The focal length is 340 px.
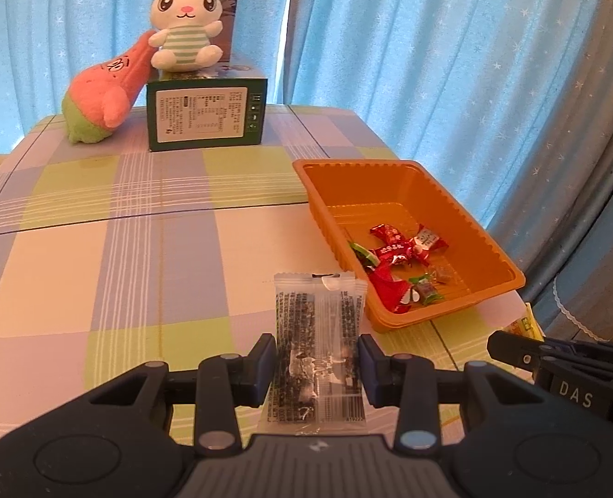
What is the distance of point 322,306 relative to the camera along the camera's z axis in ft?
0.513

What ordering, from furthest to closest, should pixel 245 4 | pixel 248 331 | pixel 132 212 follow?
pixel 245 4 → pixel 132 212 → pixel 248 331

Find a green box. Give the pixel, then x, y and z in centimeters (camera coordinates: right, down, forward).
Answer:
[207, 114], at (-16.5, -22.3, 52.8)

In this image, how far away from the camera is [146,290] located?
13.25 inches

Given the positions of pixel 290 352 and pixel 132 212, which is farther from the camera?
pixel 132 212

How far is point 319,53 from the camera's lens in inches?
31.24

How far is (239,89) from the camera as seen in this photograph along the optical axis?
51.8cm

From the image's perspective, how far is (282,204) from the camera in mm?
482

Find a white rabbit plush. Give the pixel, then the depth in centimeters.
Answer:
(186, 22), 43.9 centimeters

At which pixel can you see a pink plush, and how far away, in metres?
(106, 93), 0.485 metres

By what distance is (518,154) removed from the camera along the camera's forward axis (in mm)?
898

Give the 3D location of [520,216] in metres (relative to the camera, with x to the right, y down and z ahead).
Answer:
(0.823, -0.129, 1.149)

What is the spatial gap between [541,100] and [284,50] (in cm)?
73.3

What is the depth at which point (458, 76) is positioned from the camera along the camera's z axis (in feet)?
2.635

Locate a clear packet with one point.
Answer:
(318, 335)

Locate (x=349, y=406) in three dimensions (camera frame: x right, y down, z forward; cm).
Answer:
(1.7, 6.5, 13.2)

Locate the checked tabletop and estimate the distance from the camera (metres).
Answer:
(97, 252), 0.359 metres

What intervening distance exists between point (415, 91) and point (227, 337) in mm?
806

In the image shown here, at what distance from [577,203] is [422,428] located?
1348mm

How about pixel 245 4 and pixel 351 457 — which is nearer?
pixel 351 457

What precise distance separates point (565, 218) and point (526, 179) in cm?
23.3

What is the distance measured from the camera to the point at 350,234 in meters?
0.459
